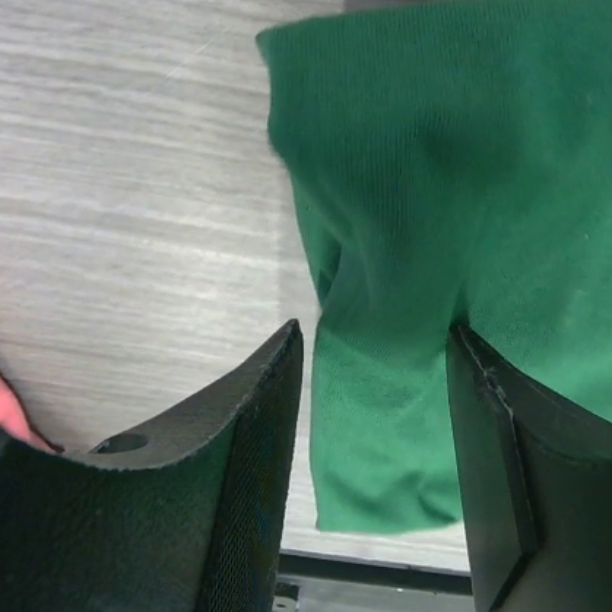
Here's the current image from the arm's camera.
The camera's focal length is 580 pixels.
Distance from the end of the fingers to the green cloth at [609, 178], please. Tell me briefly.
Estimated at 6.9cm.
